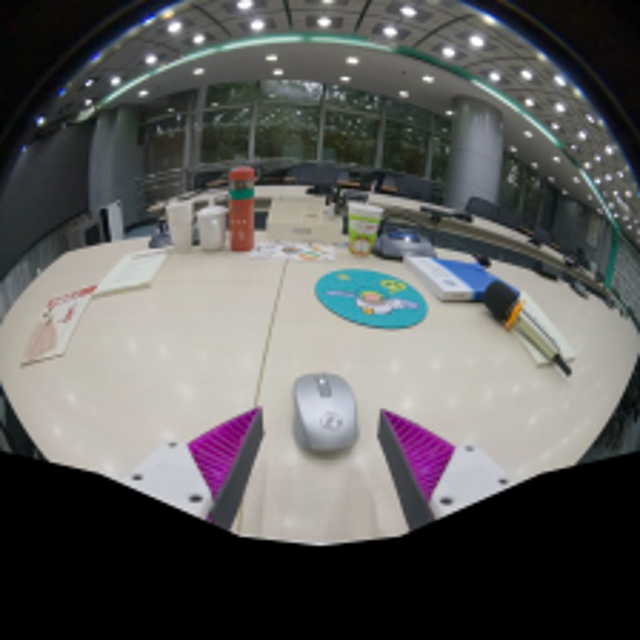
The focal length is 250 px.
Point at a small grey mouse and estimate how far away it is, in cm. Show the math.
Pixel: (324, 404)
Opposite edges: (295, 412), (355, 412)
Size in the image = 355 - 295 = 60 px
Actual size: about 5.5 cm
Distance = focal length * actual size / size in the image = 250 * 5.5 / 60 = 22.9 cm
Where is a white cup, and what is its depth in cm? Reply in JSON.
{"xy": [178, 215], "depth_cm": 54.7}
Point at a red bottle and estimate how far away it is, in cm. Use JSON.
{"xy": [244, 178], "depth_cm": 52.0}
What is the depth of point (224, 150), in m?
3.892
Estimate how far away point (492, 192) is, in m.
2.856
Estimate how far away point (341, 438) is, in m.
0.202
